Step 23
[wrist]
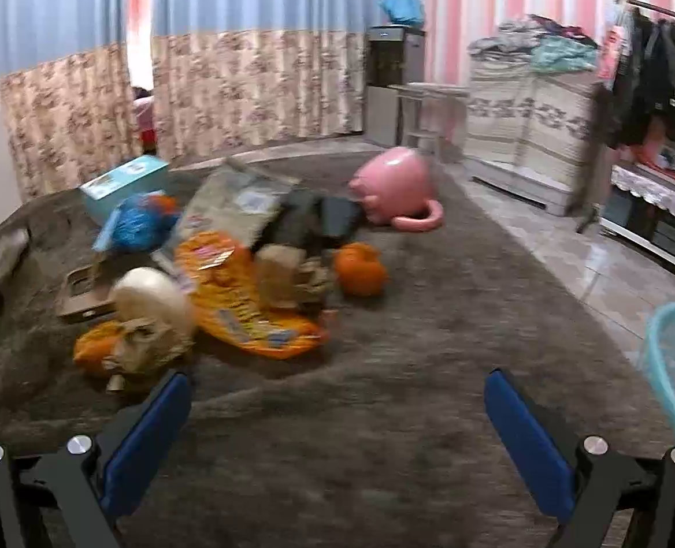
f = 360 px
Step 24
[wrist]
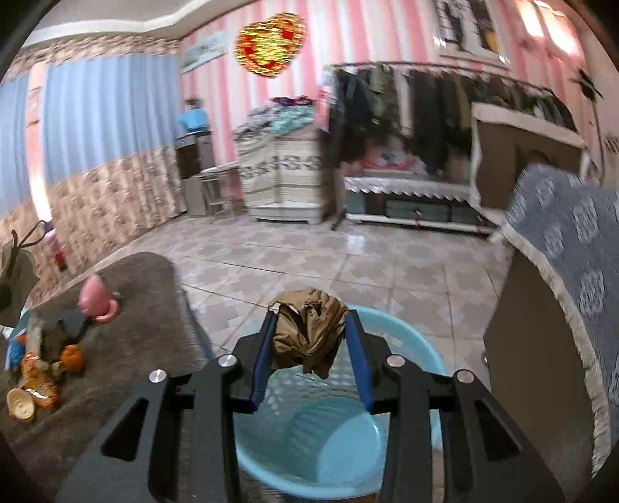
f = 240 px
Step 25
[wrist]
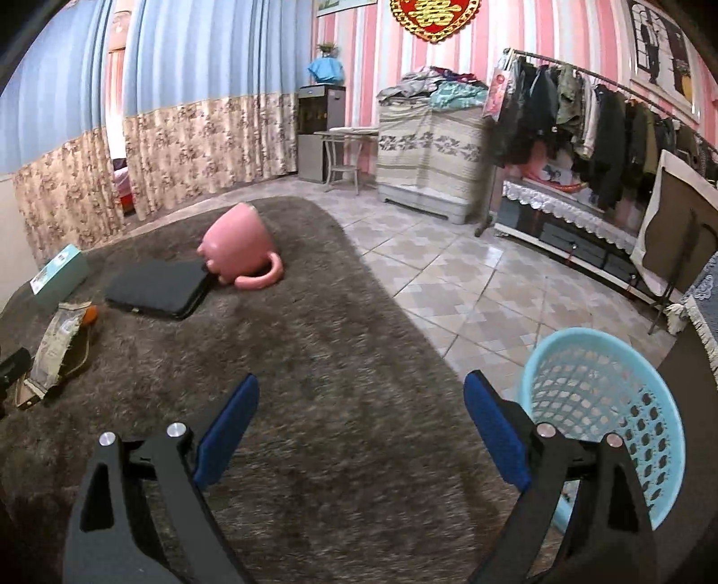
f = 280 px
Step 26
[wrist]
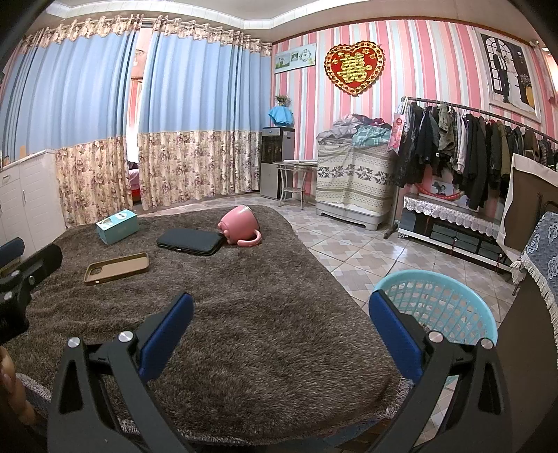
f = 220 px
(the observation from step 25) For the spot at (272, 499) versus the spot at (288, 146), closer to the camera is the spot at (272, 499).
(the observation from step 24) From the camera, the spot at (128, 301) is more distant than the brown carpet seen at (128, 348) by 0.090 metres.
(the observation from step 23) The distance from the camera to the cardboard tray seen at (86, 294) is 0.271 metres.
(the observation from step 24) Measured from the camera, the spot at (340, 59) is 1.641 metres away.
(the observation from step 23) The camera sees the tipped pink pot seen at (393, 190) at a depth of 0.361 metres.
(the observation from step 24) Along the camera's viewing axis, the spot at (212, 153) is 2.546 metres out.
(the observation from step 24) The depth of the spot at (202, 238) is 2.026 metres.
